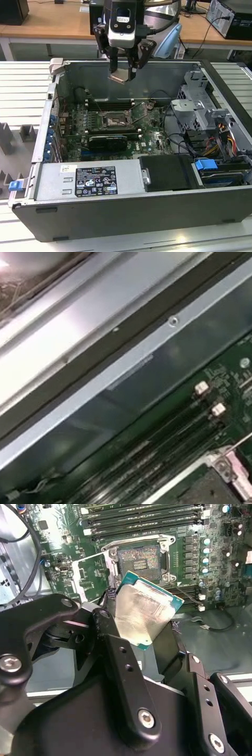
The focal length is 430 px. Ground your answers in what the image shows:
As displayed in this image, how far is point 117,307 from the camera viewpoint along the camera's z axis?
38.1cm

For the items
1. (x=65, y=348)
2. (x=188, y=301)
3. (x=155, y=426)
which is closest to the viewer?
(x=188, y=301)

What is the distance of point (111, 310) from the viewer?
382mm

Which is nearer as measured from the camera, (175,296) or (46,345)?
(175,296)

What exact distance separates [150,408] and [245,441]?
0.078 metres

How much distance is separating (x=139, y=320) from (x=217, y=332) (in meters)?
0.100

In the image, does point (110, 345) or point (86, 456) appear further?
point (86, 456)

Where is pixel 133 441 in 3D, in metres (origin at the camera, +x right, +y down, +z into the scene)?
(0.006, 0.049, 0.332)

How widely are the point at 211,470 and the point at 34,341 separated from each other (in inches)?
7.38

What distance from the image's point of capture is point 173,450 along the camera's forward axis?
1.068ft

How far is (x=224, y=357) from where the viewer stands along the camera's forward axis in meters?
0.332

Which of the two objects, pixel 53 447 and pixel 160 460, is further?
pixel 160 460

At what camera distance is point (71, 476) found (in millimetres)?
339

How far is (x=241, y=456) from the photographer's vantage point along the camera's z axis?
1.034 feet

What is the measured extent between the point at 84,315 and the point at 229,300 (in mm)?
198

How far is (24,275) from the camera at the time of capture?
1.267 ft

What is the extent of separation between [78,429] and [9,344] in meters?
0.157

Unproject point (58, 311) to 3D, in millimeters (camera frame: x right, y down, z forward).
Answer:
(-56, -56, 393)

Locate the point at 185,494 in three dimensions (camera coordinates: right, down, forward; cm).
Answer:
(4.4, 8.8, 31.7)

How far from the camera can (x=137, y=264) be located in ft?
1.262

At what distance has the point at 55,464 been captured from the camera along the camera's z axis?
0.325m

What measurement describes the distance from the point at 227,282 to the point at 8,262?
9.17 inches

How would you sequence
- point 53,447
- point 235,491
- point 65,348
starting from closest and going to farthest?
point 53,447 → point 235,491 → point 65,348
